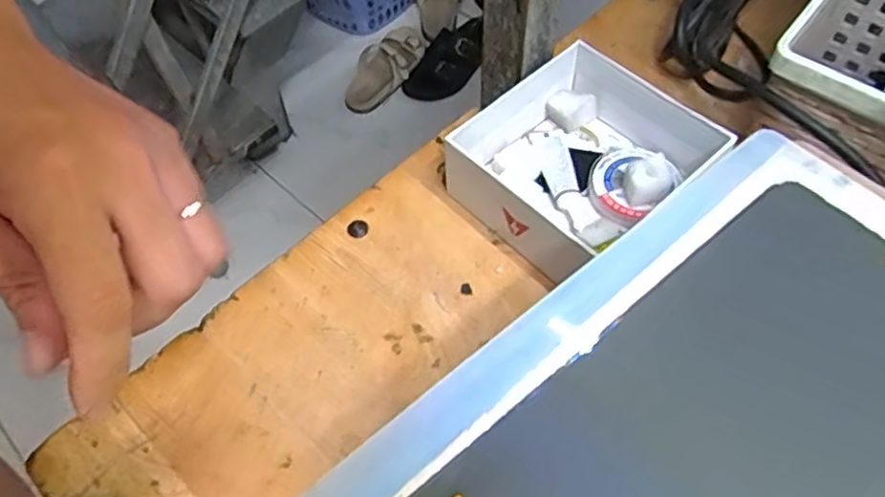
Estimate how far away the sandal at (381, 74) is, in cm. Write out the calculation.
Opposite edges: (414, 27), (349, 109)
Actual size ≈ 22.9 cm
Size in pixels = √((414 - 349)² + (109 - 27)²) = 105 px
Focal length ≈ 680 px
Distance from the camera = focal length × actual size / size in pixels = 680 × 22.9 / 105 = 148.3 cm
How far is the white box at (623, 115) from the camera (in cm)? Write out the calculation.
Opposite edges: (445, 180), (735, 136)
Actual size ≈ 15.2 cm
Size in pixels = √((735 - 445)² + (180 - 136)²) = 293 px
Distance from the camera = focal length × actual size / size in pixels = 680 × 15.2 / 293 = 35.3 cm
